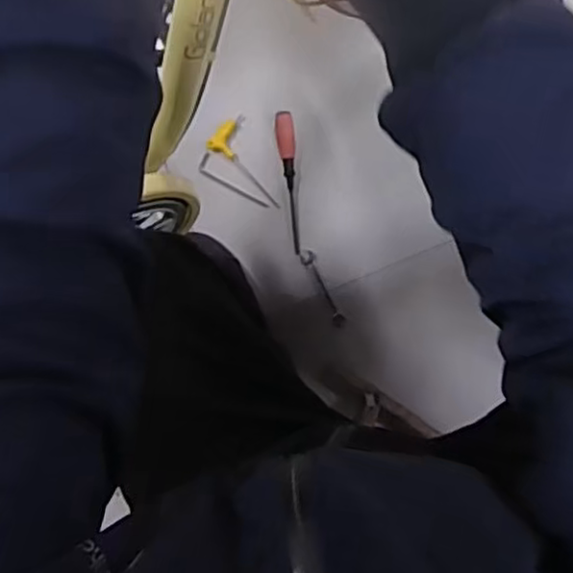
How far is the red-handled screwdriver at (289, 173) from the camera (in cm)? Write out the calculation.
Edges: (282, 110), (298, 255)
Actual size across the view: about 21.4 cm
Size in pixels = sqrt((298 - 282)^2 + (255 - 110)^2) = 146 px
Focal length: about 680 px
Distance = focal length * actual size / size in pixels = 680 * 21.4 / 146 = 99.7 cm
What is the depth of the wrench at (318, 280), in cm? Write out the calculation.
Edges: (303, 249), (340, 327)
Actual size across the view: about 12.8 cm
Size in pixels = sqrt((340 - 303)^2 + (327 - 249)^2) = 86 px
Distance = focal length * actual size / size in pixels = 680 * 12.8 / 86 = 101.2 cm
